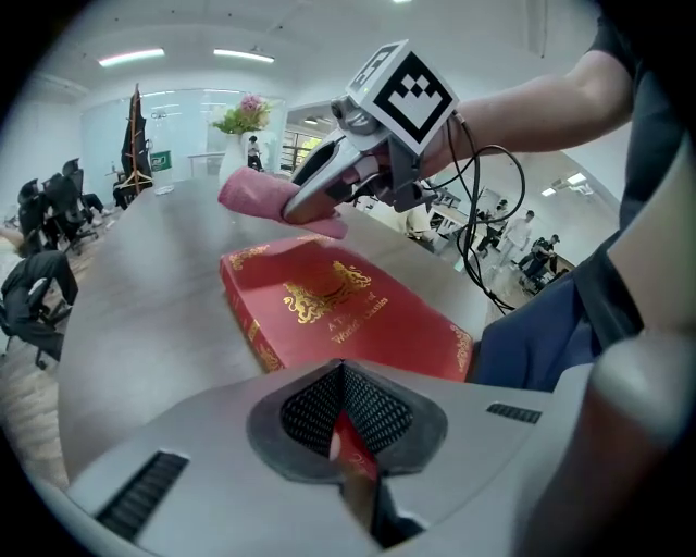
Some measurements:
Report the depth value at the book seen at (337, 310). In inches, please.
6.2
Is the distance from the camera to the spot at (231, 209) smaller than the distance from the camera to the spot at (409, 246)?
Yes.
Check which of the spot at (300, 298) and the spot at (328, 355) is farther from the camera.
spot at (300, 298)
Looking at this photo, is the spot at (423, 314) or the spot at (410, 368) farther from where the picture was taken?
spot at (423, 314)
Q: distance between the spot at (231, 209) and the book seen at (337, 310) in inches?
5.7
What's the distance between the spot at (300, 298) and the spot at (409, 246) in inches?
15.4
